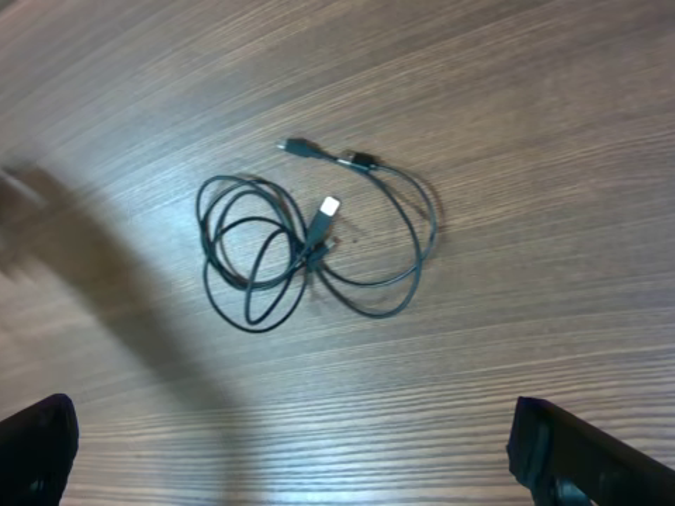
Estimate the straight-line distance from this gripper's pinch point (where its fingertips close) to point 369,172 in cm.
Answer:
32.7

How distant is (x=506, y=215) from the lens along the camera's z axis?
0.377m

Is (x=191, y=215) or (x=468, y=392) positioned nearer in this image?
(x=468, y=392)

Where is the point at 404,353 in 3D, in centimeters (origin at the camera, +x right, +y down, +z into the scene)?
(5.9, 9.0, 41.3)

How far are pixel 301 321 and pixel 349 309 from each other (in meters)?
0.049

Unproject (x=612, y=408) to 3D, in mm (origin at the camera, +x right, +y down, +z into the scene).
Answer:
(214, 121, 372)

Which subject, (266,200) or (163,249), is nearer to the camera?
(266,200)

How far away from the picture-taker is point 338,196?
1.353 feet

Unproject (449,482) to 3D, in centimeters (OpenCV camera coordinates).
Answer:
(9.9, 20.6, 41.6)

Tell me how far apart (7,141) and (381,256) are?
0.471 metres

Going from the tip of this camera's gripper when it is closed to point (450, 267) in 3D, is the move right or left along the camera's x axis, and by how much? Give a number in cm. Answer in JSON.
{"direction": "right", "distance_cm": 10.2}

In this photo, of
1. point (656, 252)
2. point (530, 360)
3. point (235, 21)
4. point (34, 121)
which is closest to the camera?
point (656, 252)

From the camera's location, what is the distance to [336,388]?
43.5 cm

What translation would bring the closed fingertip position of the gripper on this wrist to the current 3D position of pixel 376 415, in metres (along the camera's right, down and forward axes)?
(0.043, 0.116, 0.333)

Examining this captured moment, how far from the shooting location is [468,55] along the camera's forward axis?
0.370 m

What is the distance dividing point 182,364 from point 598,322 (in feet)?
1.288

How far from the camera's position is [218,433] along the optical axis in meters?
0.480

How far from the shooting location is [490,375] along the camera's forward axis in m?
0.395

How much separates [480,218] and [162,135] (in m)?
0.319

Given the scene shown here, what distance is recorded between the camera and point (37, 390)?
1.807 feet

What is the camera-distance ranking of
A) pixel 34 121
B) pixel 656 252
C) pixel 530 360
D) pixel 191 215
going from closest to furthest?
pixel 656 252, pixel 530 360, pixel 191 215, pixel 34 121

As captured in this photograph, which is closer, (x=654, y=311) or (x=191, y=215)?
(x=654, y=311)

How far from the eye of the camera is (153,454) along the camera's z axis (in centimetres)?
50.9

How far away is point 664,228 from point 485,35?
19.5cm

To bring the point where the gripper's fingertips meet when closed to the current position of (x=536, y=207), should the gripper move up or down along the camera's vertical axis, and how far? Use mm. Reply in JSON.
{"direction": "up", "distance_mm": 71}

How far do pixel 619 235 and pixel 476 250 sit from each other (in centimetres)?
10.2

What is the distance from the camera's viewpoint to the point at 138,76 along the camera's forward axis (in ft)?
1.497
